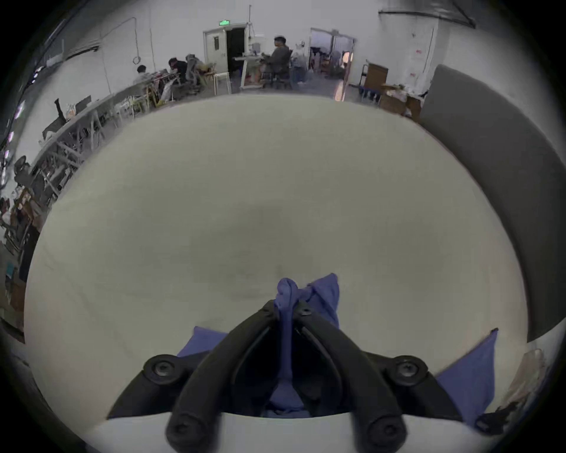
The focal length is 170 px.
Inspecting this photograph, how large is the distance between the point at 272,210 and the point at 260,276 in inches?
3.89

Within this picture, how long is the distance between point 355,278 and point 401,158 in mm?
410

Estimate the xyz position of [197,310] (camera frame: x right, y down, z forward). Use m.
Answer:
(-0.108, 0.105, 0.177)

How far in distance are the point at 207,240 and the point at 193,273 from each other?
0.166ft

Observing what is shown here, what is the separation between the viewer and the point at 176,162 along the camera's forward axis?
1.024ft

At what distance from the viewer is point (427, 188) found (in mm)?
324

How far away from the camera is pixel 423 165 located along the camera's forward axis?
1.294ft

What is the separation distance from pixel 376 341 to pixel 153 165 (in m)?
0.549

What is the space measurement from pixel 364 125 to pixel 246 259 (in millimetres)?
622

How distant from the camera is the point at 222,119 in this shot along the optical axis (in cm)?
45.4

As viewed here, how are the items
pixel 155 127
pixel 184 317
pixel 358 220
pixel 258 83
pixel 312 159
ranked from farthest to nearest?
1. pixel 258 83
2. pixel 155 127
3. pixel 312 159
4. pixel 358 220
5. pixel 184 317

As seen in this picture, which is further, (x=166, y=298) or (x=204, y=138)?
(x=204, y=138)

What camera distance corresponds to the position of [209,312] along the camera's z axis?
17.7 cm

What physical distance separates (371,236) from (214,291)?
0.243m

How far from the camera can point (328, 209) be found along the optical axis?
0.256m

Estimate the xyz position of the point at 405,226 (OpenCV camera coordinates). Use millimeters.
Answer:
(226, -1, 258)

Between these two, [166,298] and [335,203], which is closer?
[166,298]

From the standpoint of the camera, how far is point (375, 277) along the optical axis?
0.698 feet

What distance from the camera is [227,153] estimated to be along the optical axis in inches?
12.99

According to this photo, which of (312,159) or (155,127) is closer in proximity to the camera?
(312,159)

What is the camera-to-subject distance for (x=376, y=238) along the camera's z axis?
24.3 cm

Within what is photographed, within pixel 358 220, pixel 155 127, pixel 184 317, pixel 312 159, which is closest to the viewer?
pixel 184 317

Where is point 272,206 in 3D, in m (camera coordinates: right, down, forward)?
(-0.016, -0.030, 0.251)
